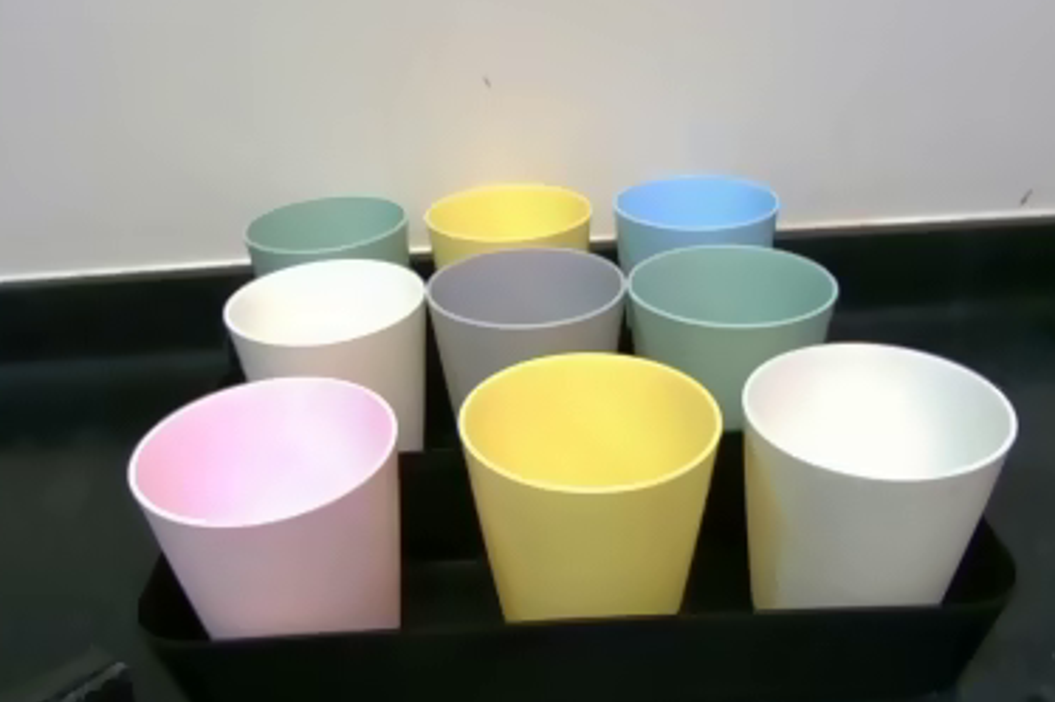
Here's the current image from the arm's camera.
If the two objects switched spots, which would shift left in the camera's view, the pink cup seen at (266, 483) or the white cup seen at (878, 427)? the white cup
After swapping the positions of the white cup seen at (878, 427) and the yellow cup seen at (590, 427) in an editor, which side of the white cup seen at (878, 427) is the yellow cup seen at (590, 427) on, left or right? right
